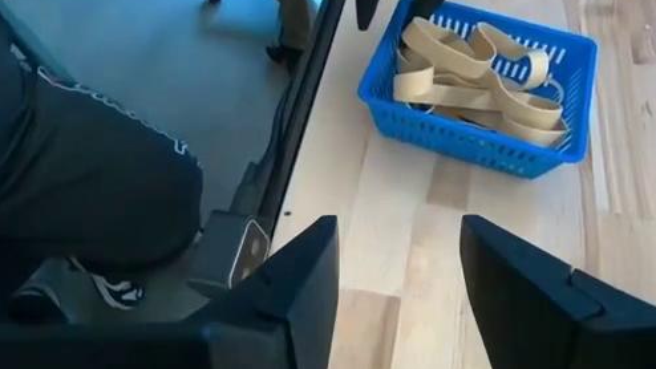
- L/R of the blue basket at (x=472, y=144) w.r.t. gripper: Right
- end effector to the blue basket axial: 18.7 centimetres
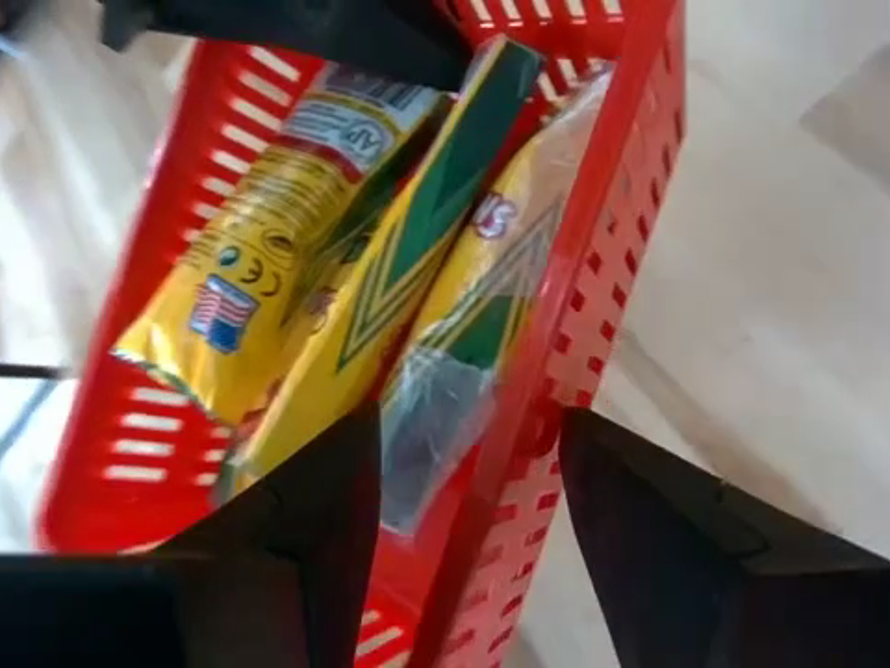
- L/R of the red basket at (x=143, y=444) w.r.t. gripper: Left
- end effector to the red basket axial: 5.7 centimetres
